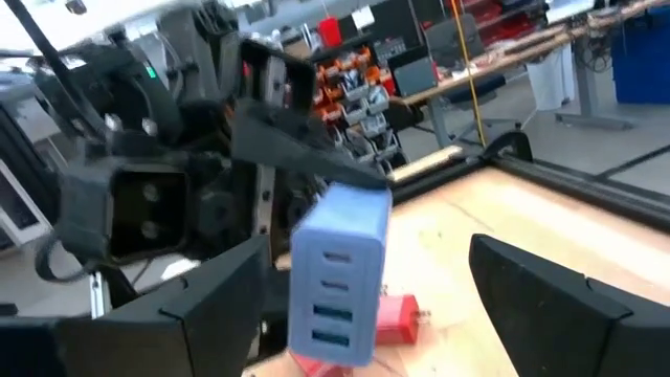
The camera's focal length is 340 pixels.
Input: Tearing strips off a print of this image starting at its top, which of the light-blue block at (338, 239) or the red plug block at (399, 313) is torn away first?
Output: The light-blue block.
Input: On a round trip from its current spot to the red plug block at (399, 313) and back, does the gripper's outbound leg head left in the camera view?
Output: No.
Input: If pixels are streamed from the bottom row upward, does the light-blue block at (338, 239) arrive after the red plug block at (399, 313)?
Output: Yes.
